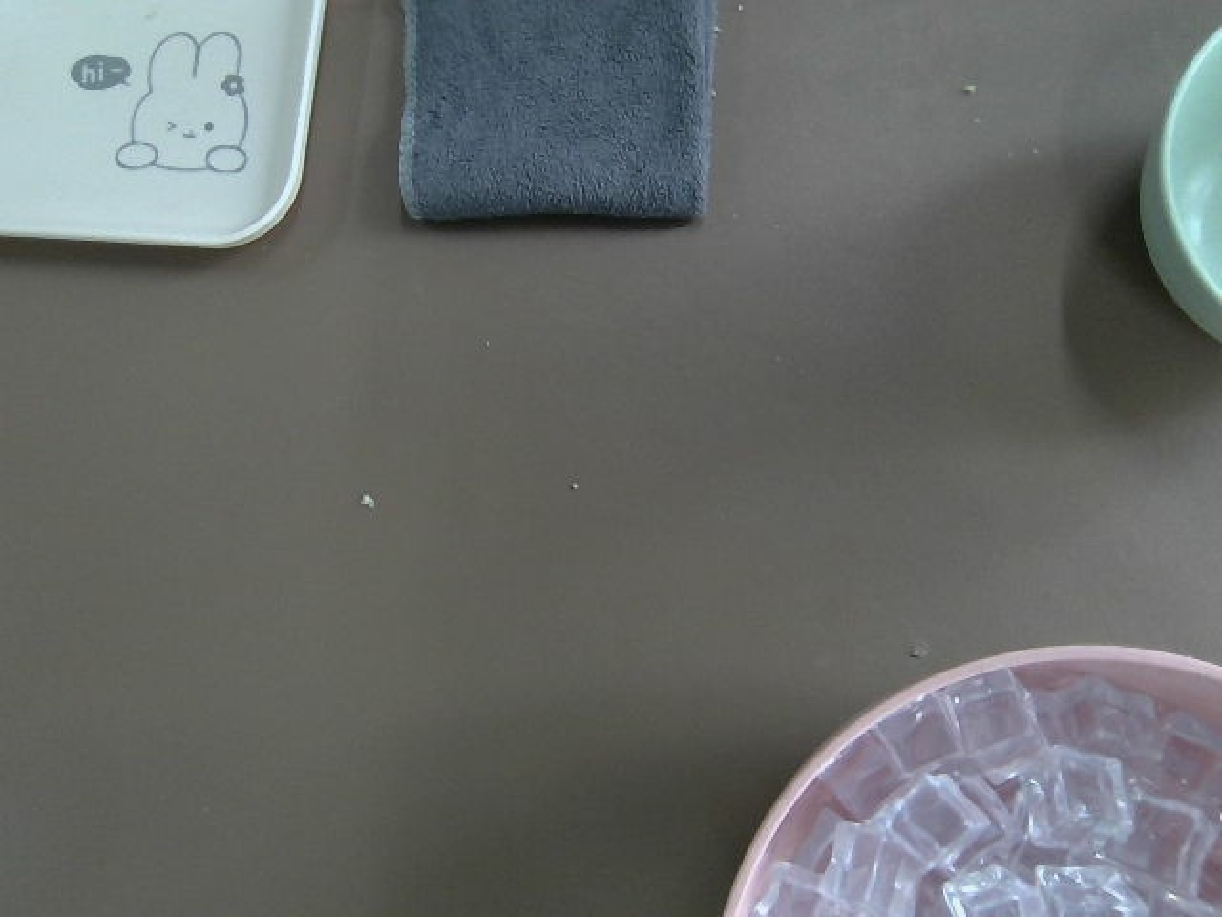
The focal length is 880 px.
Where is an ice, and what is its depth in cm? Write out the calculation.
Position in the image: (999, 883)
Edges: (944, 891), (1035, 891)
Size in pixels = 1035 − 944 = 91 px
Physical size ≈ 2.7 cm
Depth = focal length × physical size / size in pixels = 880 × 2.7 / 91 = 26.1 cm
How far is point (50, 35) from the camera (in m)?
0.394
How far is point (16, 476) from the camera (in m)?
0.373
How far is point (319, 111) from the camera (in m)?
0.377
